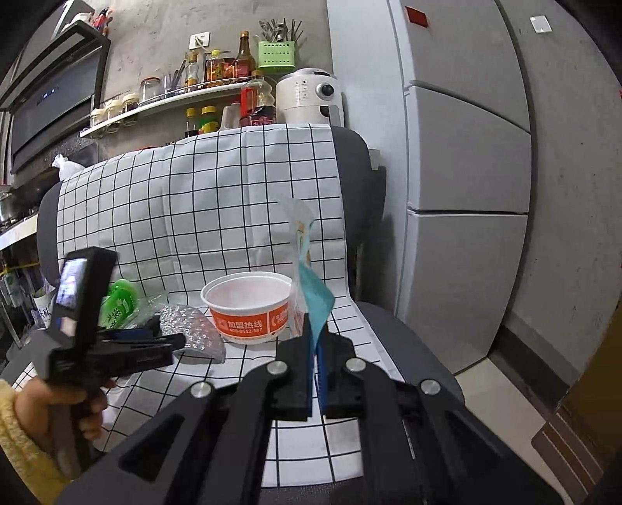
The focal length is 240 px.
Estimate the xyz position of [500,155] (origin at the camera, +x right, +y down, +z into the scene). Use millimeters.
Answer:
(487, -275, 421)

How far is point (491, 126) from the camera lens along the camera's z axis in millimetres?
388

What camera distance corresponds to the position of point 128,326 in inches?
11.94

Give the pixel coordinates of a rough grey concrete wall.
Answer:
(156, 51)

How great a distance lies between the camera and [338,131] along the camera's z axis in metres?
0.43

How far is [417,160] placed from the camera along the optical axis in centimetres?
40.2

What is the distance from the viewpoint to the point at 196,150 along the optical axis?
394 millimetres

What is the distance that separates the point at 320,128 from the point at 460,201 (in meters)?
0.34

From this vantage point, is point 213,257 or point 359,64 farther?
point 359,64

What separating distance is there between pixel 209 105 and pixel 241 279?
735mm

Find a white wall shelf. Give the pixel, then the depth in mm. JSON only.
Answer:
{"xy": [163, 103], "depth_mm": 592}

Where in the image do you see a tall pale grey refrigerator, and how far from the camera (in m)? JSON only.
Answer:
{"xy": [463, 155], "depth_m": 0.406}

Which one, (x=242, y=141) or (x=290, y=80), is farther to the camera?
(x=290, y=80)

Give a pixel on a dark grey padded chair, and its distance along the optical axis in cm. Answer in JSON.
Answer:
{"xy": [404, 342], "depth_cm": 31.0}

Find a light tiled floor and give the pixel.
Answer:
(502, 392)

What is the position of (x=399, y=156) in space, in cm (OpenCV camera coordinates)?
(19.6, -23.2, 46.4)

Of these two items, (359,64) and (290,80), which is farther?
(290,80)

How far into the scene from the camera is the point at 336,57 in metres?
0.67

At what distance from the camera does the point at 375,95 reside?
493mm

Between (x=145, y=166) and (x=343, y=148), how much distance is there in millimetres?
400

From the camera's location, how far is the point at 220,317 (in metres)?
0.31

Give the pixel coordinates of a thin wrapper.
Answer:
(307, 280)

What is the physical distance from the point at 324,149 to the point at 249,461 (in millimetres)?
473
